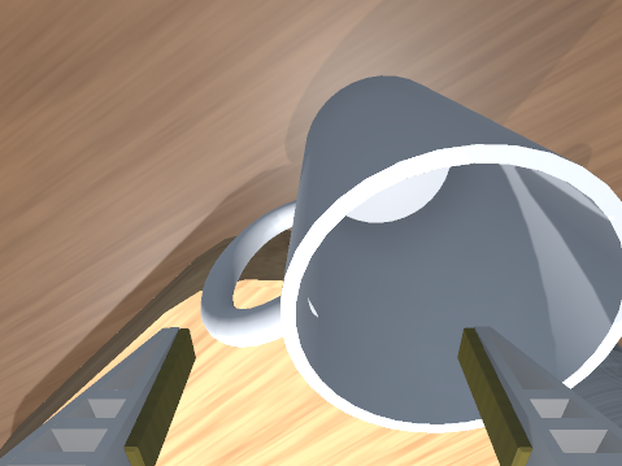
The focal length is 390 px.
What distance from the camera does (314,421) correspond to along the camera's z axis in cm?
25.1

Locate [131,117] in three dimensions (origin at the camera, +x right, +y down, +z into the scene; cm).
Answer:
(-7.7, -5.0, 17.1)

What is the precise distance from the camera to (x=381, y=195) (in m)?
0.179

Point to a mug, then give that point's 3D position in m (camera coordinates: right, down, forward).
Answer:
(431, 257), at (0.046, 0.009, 0.147)

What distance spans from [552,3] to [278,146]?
4.71 inches

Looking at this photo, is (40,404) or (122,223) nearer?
(122,223)

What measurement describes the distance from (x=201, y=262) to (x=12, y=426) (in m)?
0.205

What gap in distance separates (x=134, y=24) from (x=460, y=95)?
0.134 metres

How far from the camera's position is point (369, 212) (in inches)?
7.20

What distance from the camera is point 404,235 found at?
0.169 metres

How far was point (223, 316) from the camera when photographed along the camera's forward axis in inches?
4.07

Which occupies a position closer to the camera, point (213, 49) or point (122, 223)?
point (213, 49)

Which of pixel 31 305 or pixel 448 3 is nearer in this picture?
pixel 448 3

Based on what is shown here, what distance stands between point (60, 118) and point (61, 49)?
0.028m

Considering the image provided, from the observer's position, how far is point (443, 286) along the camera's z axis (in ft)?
0.429

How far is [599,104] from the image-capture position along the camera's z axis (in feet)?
0.532

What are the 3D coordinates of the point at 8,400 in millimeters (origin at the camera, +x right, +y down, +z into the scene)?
(-195, 108, 254)

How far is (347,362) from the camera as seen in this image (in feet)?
0.318
